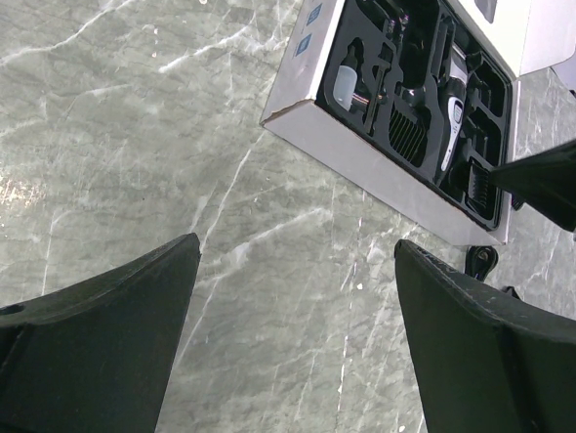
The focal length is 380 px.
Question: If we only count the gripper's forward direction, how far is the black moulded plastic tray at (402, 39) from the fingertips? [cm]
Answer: 27.4

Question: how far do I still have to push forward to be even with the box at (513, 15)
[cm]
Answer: 36.7

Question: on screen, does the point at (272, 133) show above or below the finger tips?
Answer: above

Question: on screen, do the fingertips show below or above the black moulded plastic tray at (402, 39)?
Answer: below

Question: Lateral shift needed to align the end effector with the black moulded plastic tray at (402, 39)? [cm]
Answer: 9.1 right

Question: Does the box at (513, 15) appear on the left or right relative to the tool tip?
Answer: right

